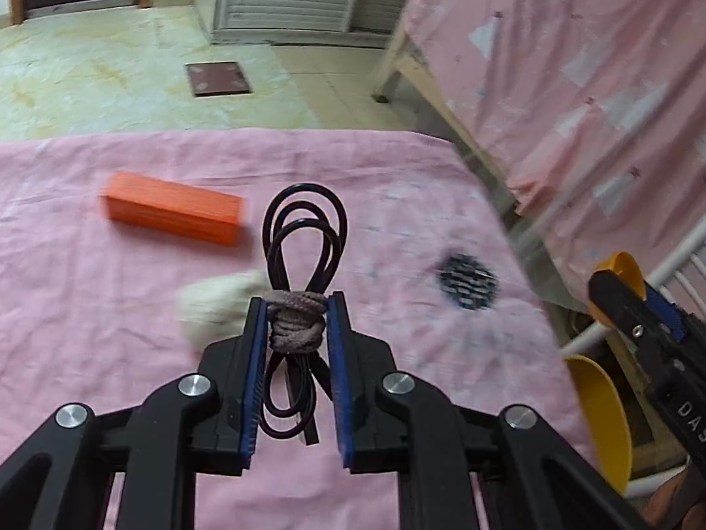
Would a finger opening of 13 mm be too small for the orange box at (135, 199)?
yes
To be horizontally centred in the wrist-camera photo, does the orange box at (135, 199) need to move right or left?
right
